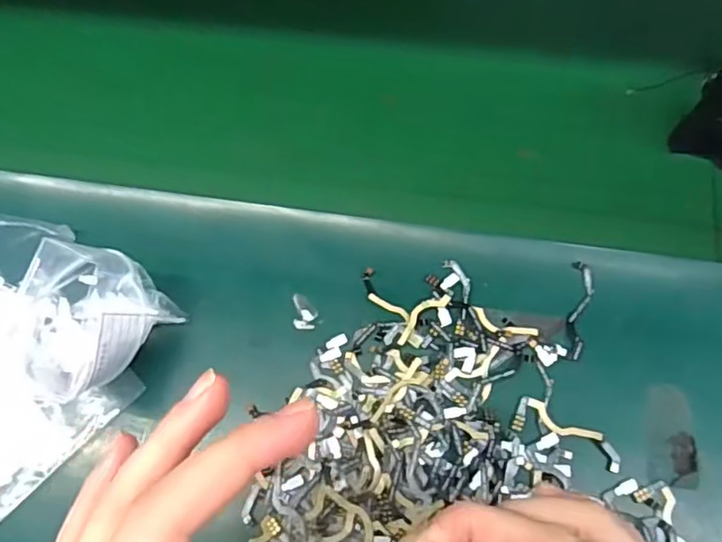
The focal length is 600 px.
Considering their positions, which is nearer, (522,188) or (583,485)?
(583,485)

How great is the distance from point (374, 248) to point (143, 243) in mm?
132

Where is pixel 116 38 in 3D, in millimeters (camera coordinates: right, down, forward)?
(-178, -170, 441)

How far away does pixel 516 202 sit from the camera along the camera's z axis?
0.383 metres

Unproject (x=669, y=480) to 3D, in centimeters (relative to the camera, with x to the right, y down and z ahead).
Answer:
(14.7, 10.0, 28.9)

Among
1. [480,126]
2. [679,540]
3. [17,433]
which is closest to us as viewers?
[679,540]

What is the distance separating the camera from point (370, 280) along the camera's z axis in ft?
1.079

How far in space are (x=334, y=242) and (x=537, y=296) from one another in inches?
4.50

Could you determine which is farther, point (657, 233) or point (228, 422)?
point (657, 233)

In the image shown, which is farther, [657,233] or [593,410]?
[657,233]

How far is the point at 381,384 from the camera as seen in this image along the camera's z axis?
0.308m

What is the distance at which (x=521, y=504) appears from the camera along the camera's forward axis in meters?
0.205

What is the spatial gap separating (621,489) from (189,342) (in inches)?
9.04

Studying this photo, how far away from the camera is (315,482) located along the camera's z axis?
29.1 cm

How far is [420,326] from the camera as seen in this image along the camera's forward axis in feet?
1.042

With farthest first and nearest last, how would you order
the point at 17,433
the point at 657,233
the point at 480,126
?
the point at 480,126, the point at 657,233, the point at 17,433

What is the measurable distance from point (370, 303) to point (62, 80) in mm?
294

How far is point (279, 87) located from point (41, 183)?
173 mm

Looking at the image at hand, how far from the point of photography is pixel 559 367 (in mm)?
308

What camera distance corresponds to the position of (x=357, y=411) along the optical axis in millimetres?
302

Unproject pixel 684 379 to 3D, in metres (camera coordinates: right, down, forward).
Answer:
(0.163, 0.054, 0.304)

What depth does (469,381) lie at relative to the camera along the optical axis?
0.306 meters

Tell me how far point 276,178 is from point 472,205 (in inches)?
5.96
